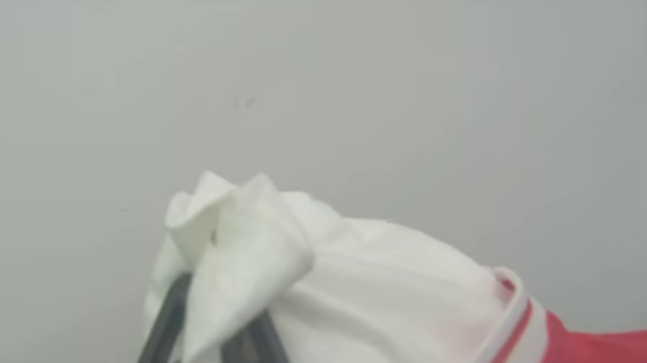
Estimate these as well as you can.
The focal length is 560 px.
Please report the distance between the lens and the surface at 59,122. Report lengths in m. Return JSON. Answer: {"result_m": 0.45}
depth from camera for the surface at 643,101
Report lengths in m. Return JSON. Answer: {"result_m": 0.61}
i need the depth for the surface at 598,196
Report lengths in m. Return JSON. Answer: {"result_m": 0.63}
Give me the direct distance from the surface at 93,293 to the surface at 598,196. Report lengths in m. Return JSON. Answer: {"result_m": 0.52}
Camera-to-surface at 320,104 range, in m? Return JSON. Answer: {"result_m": 0.51}
